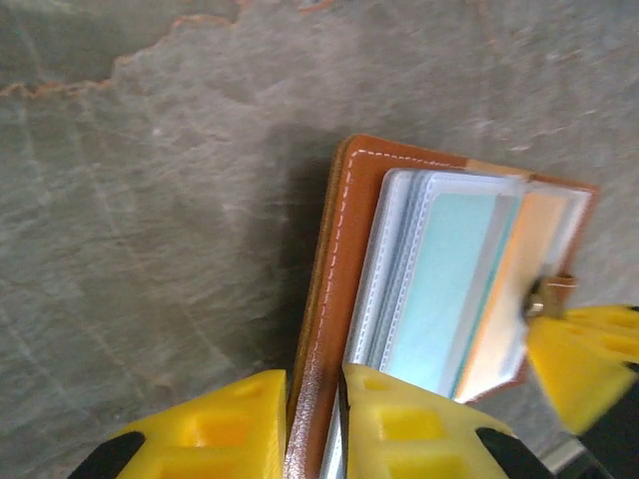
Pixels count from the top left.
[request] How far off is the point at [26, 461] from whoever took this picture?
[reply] 7.8 centimeters
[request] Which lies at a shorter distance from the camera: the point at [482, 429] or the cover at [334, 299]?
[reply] the point at [482, 429]
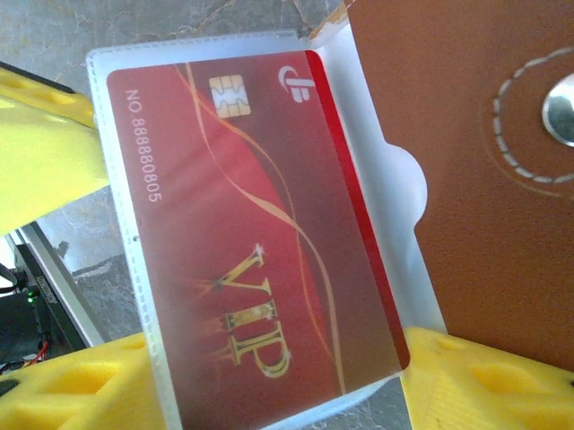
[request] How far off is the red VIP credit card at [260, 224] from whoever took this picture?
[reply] 7.9 centimeters
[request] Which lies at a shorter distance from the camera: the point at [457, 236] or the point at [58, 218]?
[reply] the point at [457, 236]
